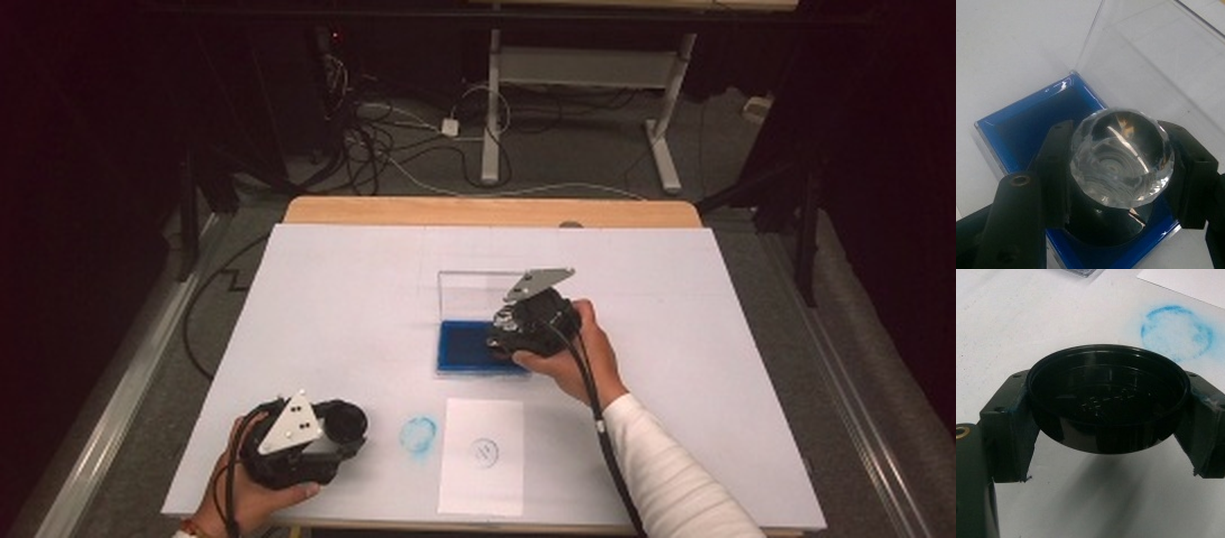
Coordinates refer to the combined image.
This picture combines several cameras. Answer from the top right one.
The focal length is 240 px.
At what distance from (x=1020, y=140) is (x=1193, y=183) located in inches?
4.73

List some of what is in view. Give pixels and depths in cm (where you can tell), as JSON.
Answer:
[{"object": "blue ink pad tray", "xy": [1026, 129], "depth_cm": 17.1}, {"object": "clear faceted glass knob", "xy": [1122, 157]}]

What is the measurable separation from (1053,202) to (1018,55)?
0.584ft

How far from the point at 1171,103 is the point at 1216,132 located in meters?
0.044

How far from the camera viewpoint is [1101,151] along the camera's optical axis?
8.9cm

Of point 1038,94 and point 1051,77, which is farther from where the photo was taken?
point 1051,77

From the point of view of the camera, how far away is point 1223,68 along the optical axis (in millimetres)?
235

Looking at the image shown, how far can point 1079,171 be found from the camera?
0.087 metres

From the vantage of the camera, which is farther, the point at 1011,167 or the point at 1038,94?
the point at 1038,94

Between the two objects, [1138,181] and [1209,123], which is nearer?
[1138,181]

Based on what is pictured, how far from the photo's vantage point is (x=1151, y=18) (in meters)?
0.262

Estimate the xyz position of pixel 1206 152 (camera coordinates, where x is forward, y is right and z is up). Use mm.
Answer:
(82, 39, -6)

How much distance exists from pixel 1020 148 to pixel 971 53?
0.380 ft

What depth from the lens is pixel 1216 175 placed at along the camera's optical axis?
77 millimetres

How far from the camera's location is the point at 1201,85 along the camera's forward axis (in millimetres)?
222

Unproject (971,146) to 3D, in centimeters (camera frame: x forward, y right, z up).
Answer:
(17.8, -8.7, -0.9)

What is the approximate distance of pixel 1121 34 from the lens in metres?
0.246

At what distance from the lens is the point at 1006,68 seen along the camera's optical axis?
0.213 metres
